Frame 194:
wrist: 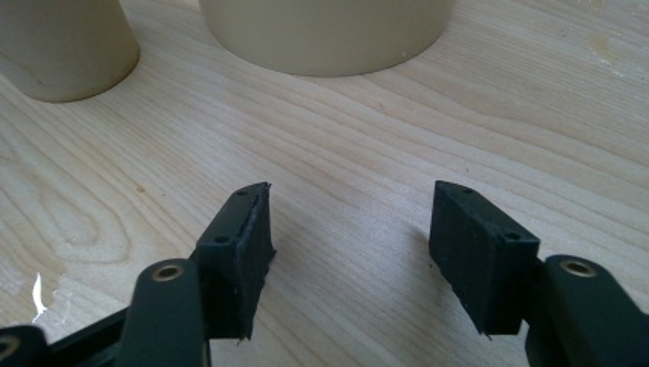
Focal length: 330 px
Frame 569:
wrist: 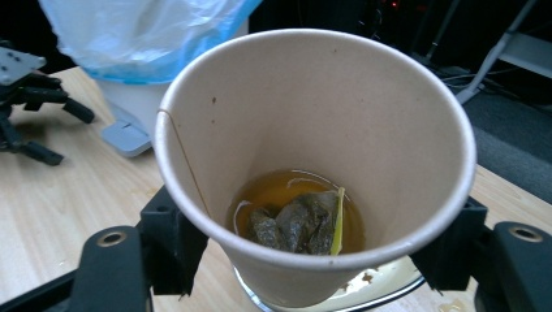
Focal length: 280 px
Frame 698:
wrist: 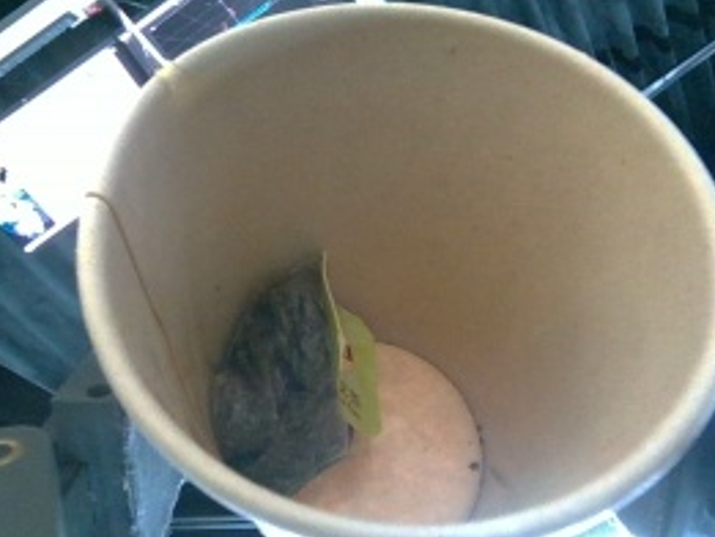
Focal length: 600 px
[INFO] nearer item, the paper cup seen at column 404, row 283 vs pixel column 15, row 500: Pixel column 15, row 500.
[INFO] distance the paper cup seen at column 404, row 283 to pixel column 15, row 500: 9.3 cm.
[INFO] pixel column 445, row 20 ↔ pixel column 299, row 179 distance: 3.5 cm.
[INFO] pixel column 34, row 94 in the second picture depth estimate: 37.5 cm.
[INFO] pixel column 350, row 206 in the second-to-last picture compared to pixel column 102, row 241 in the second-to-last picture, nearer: Pixel column 102, row 241 in the second-to-last picture.
